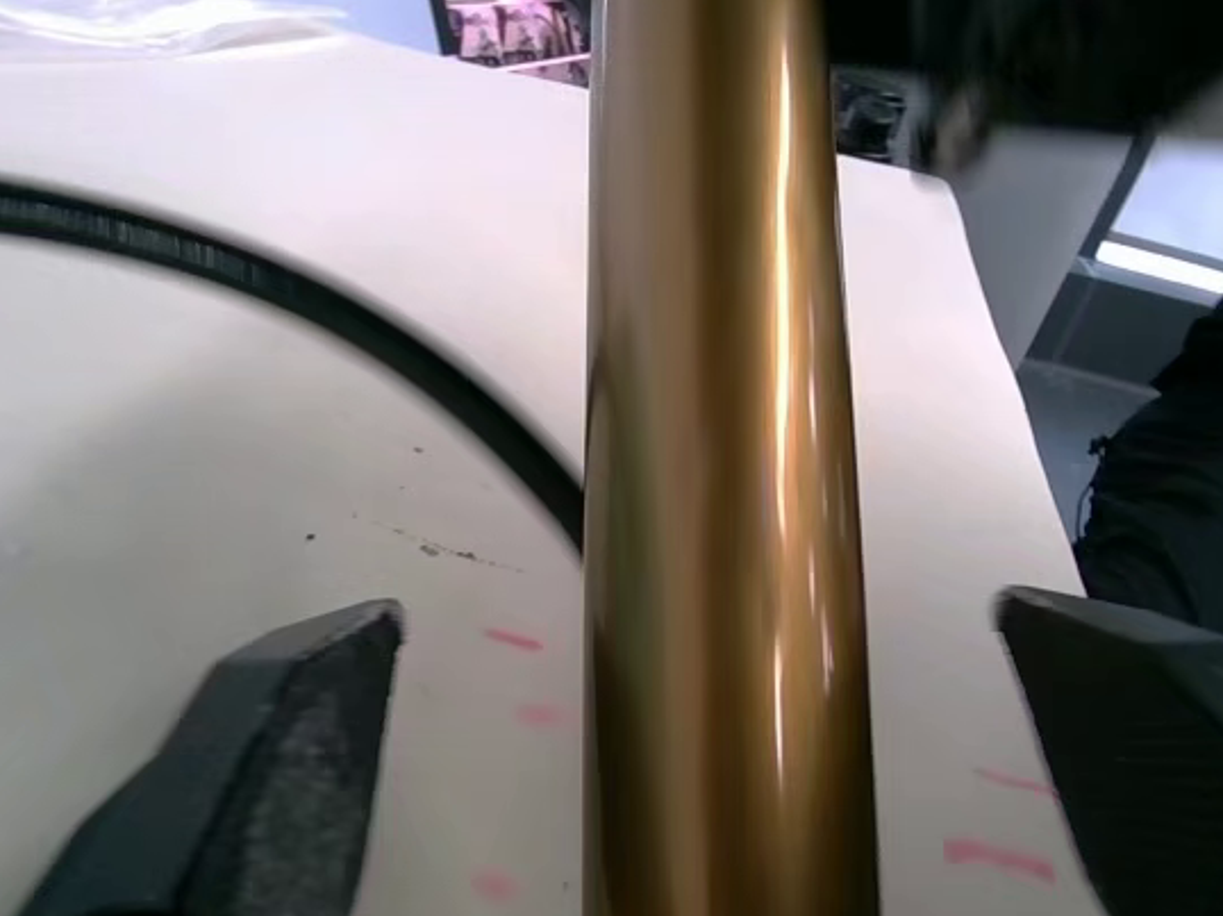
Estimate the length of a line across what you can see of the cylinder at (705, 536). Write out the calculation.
Actual size ≈ 2.7 cm
Endpoints: (588, 534), (858, 539)
Size in pixels = √((858 - 588)² + (539 - 534)²) = 270 px
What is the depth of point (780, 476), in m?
0.084
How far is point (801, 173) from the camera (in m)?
0.092
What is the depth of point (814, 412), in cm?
8.8
